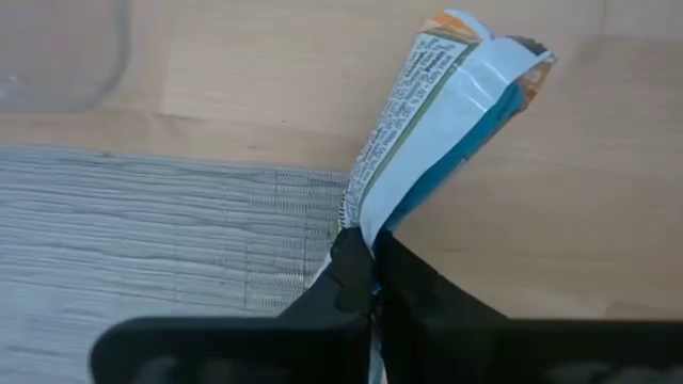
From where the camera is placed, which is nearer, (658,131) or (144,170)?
(658,131)

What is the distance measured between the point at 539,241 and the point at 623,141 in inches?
1.48

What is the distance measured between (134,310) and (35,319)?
0.152 feet

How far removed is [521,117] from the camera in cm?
10.4

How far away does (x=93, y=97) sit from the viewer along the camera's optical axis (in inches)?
5.03

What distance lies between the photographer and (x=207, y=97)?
0.395ft

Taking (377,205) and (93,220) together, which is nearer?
(377,205)

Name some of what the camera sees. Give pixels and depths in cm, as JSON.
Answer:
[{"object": "silvery light-blue granola bar", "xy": [448, 107], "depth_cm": 8.9}]

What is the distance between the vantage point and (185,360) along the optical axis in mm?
34

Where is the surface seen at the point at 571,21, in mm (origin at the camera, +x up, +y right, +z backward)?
(50, 68, -100)

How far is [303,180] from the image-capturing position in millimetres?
116

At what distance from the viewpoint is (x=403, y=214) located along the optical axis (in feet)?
0.32

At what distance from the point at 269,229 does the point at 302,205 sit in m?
0.01

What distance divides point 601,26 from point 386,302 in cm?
10.0

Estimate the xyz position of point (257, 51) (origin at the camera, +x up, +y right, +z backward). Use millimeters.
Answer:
(47, -28, -116)

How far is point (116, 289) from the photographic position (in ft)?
0.43

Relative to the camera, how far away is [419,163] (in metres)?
0.09
